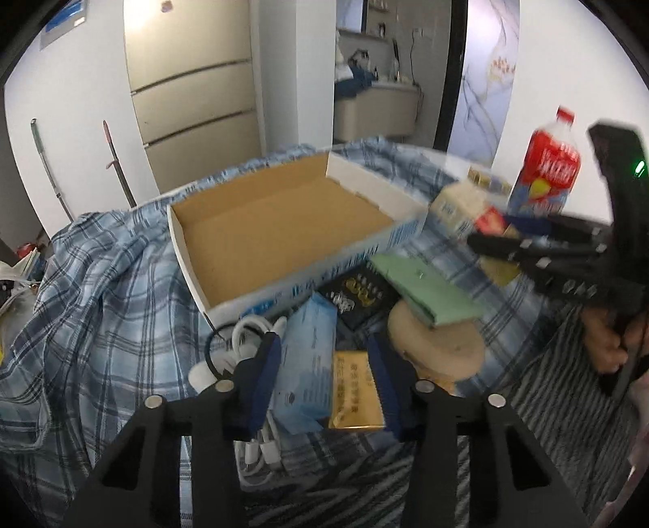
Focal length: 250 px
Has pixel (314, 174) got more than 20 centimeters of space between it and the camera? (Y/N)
Y
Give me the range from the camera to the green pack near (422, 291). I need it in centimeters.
Roughly 17.6 centimeters from the viewpoint.
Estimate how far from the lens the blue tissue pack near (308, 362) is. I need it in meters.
Depth: 0.133 meters.
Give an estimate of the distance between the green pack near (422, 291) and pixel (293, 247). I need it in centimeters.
Close to 13.9 centimeters.
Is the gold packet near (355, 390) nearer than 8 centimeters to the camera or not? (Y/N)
N
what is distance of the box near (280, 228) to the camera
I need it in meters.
0.280 meters.
